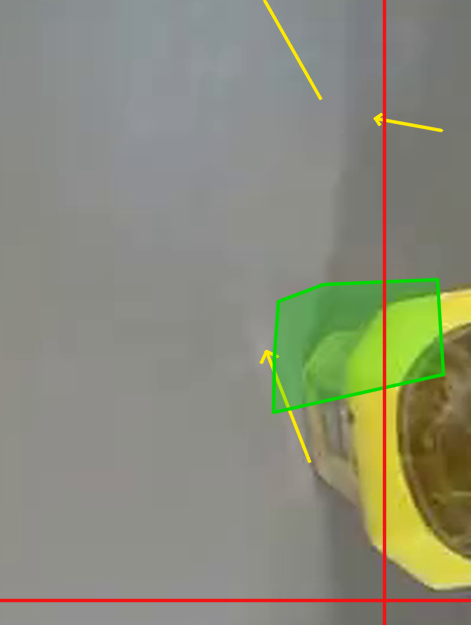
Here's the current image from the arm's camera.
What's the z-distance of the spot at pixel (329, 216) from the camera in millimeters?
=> I'd say 351 millimeters.
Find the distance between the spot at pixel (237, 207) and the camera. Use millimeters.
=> 352 millimeters or so.
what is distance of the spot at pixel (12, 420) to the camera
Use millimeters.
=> Looks like 347 millimeters.
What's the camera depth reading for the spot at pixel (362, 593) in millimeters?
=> 340 millimeters or so.
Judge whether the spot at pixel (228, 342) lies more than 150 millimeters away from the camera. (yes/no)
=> Yes
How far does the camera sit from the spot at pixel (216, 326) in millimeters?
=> Its depth is about 349 millimeters.
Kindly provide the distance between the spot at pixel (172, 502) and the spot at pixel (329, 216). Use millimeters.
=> That's roughly 124 millimeters.
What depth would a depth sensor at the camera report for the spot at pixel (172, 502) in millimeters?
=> Approximately 344 millimeters.
